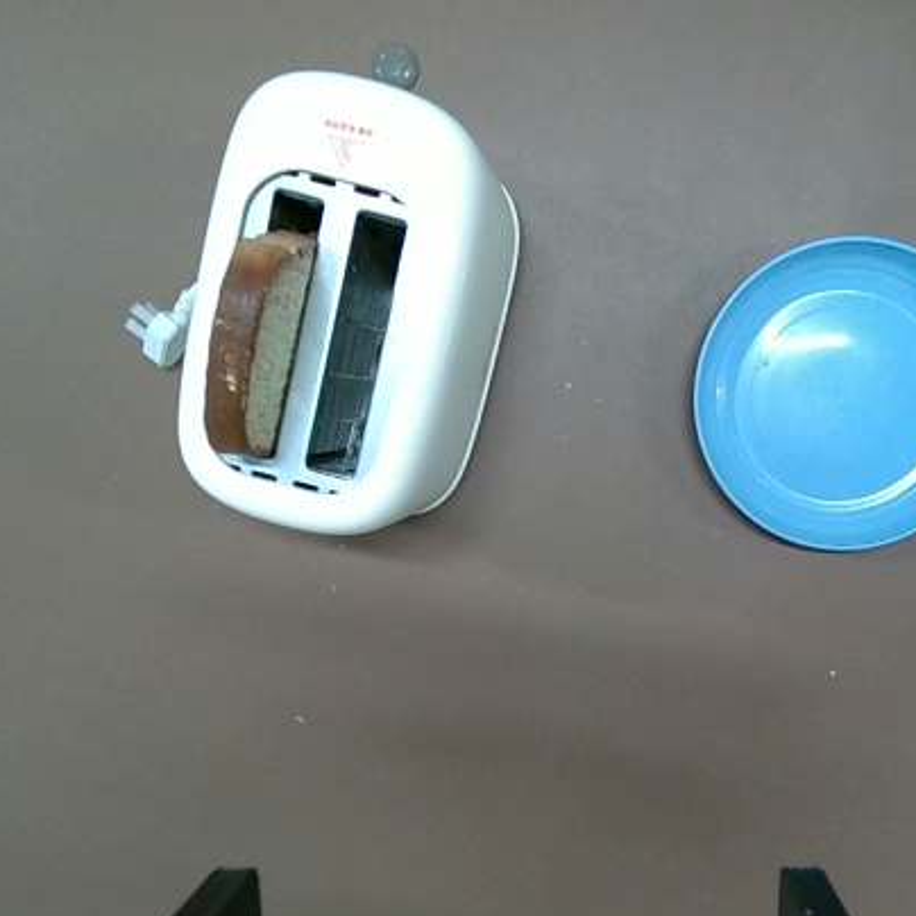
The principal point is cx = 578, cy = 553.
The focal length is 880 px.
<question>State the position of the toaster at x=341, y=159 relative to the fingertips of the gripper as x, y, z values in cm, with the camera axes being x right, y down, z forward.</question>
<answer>[-10.2, -24.8, 24.9]</answer>
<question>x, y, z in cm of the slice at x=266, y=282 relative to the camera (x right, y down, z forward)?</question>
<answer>[-13.6, -11.9, 38.2]</answer>
